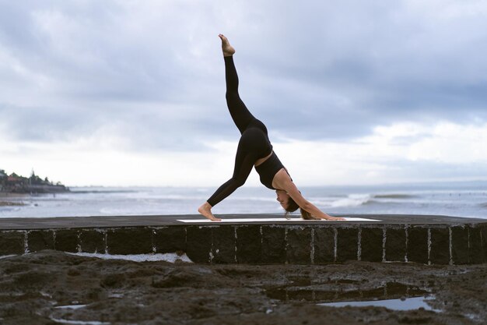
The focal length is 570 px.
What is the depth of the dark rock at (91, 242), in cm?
541.8
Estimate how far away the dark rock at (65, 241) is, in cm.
537.9
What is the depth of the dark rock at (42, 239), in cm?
531.2
